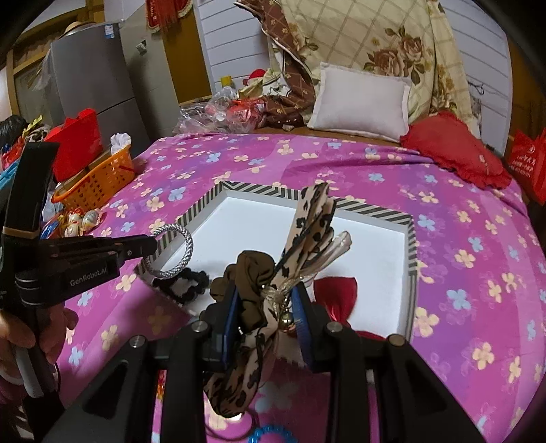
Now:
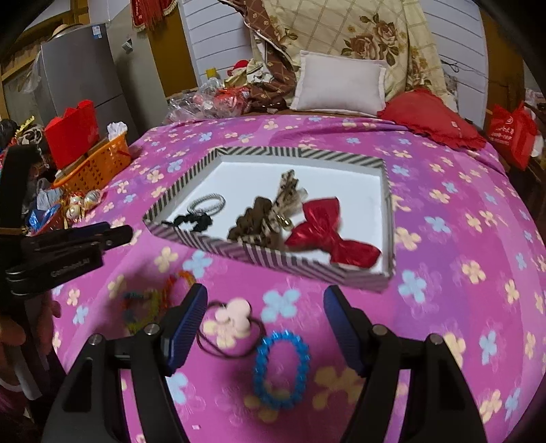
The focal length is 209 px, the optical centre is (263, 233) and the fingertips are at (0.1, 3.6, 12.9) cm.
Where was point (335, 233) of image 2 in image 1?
[348, 323]
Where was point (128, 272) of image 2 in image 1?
[121, 324]
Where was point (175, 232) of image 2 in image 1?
[167, 298]
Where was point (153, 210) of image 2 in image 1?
[145, 260]
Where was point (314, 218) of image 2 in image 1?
[325, 305]
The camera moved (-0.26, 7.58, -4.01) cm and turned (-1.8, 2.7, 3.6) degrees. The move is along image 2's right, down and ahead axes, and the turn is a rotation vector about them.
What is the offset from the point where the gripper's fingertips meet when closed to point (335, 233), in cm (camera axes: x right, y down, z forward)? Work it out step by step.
In image 1: (348, 323)
Lens distortion: too large to triangulate
Depth ≈ 21.7 cm
Right of the camera ≈ 7.9 cm
Down from the camera ≈ 0.1 cm
Offset = (right, down, depth) - fingertips = (7.9, 0.1, 21.7) - (0.1, 3.6, 12.9) = (7.8, -3.5, 8.8) cm
Between the fingers? no
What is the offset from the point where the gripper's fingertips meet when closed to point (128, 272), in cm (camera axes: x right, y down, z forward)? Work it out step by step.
In image 1: (121, 324)
Lens distortion: too large to triangulate
Depth ≈ 25.6 cm
Right of the camera ≈ -19.8 cm
Down from the camera ≈ 5.8 cm
Offset = (right, down, depth) - fingertips = (-19.8, 5.8, 25.6) - (0.1, 3.6, 12.9) = (-19.9, 2.2, 12.7) cm
Between the fingers? no
